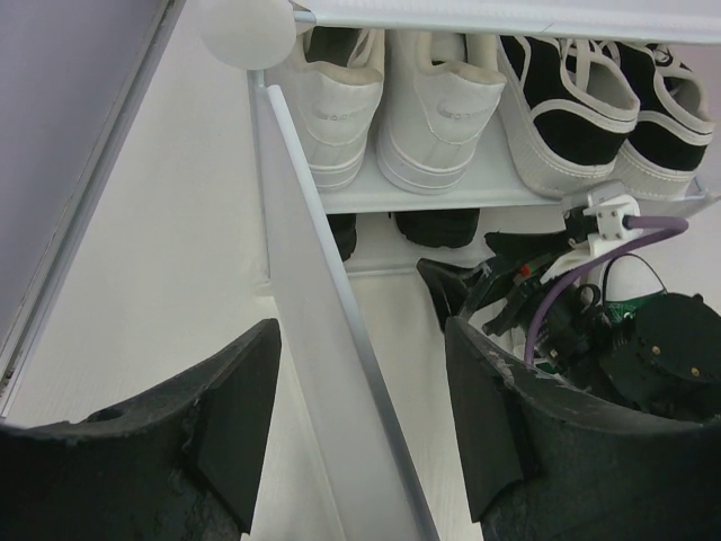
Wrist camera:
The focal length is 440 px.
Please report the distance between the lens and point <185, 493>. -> 7.1 cm
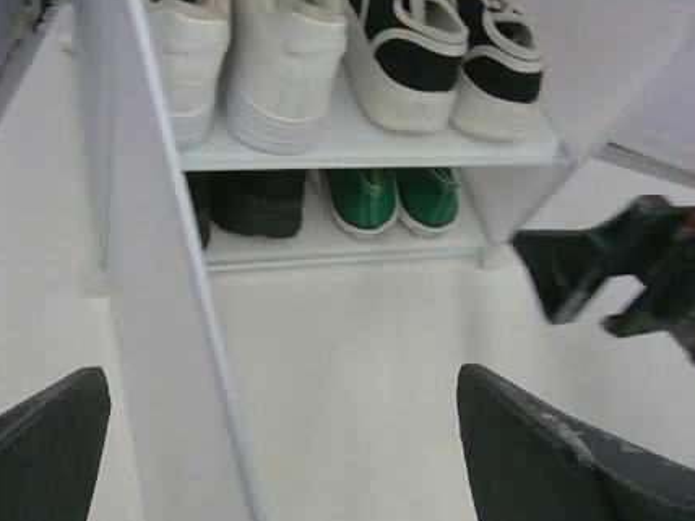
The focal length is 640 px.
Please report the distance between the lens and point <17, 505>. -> 9.2 cm
